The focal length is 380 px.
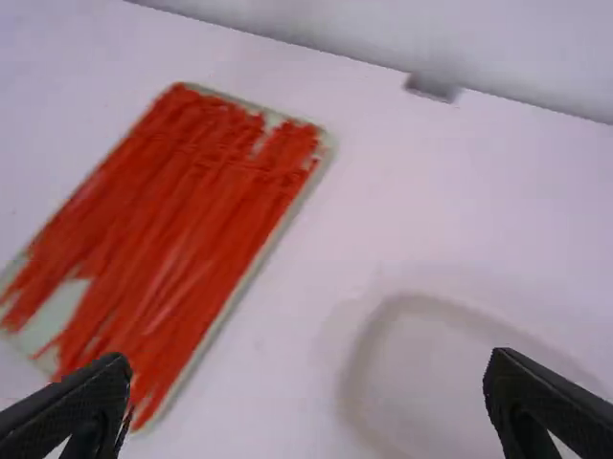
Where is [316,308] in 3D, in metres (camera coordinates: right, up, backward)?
(0.008, -0.071, -0.357)

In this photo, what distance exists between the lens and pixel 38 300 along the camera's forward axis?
40.4 centimetres

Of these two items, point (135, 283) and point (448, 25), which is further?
point (448, 25)

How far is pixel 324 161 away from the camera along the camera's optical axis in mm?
424

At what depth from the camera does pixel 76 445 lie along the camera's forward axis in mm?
81

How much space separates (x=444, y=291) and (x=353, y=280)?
0.084 metres

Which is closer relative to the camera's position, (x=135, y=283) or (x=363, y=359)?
(x=363, y=359)

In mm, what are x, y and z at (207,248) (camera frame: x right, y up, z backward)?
(-105, -15, -394)

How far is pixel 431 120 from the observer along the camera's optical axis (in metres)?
0.438

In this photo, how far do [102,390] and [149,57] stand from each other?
609mm

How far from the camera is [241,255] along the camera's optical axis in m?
0.384

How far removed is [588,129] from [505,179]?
0.112m

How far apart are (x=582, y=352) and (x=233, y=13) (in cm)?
61.7

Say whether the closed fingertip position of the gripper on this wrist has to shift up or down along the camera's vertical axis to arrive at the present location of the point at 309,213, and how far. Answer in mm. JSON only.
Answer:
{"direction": "up", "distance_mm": 57}

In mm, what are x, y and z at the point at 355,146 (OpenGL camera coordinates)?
(56, 101, -436)

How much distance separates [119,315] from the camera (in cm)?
37.7

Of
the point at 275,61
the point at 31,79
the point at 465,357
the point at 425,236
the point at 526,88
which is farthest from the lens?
the point at 31,79

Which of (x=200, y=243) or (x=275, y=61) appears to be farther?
(x=275, y=61)

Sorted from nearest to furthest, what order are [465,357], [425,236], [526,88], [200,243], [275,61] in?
[465,357], [425,236], [200,243], [526,88], [275,61]

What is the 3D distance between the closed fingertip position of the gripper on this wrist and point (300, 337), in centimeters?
26.0

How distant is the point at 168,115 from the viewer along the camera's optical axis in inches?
19.23

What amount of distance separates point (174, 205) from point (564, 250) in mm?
400

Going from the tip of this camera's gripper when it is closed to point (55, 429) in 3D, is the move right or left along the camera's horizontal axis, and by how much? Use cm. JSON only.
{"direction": "left", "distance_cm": 4.7}

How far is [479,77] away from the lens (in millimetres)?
449

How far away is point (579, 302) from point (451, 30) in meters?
0.315

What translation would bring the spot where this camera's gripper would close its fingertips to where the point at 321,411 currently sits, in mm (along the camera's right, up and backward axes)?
(11, -116, -221)

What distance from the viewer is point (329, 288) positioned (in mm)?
365
